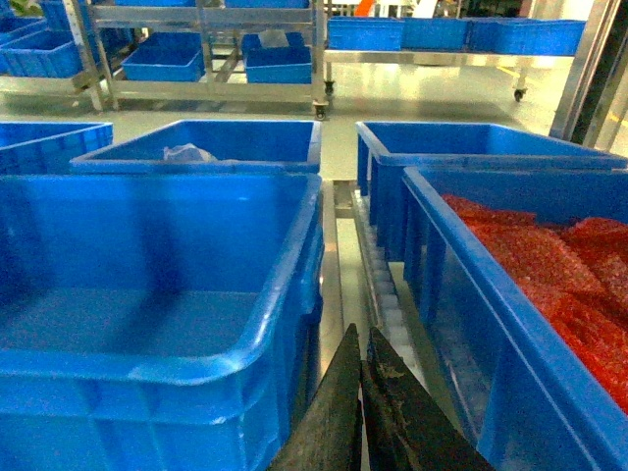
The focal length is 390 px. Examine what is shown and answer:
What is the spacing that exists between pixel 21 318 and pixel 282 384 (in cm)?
43.2

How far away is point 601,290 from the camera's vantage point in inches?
15.38

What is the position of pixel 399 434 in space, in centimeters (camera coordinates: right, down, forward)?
(1.3, 3.2, 6.6)

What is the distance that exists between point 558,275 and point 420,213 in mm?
159

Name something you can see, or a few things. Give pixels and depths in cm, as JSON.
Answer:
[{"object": "crate", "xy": [507, 300], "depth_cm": 22.8}, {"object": "roller rail", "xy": [387, 295], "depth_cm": 54.8}]

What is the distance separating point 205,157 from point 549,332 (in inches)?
26.45

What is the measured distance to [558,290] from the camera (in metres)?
0.374

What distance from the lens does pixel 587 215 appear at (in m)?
0.564

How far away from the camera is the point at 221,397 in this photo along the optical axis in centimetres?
16.8

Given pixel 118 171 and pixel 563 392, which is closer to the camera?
pixel 563 392

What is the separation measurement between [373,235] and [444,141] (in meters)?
0.395

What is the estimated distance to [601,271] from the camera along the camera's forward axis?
43.3 cm

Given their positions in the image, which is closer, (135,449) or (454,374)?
(135,449)

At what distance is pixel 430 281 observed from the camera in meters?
0.431

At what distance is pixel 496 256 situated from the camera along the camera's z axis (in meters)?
0.447

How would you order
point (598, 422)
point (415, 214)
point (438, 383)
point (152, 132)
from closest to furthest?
point (598, 422), point (438, 383), point (415, 214), point (152, 132)

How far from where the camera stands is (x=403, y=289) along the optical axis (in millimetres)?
616

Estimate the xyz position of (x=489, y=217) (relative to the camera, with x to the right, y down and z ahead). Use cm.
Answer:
(22.0, -3.4, 51.3)
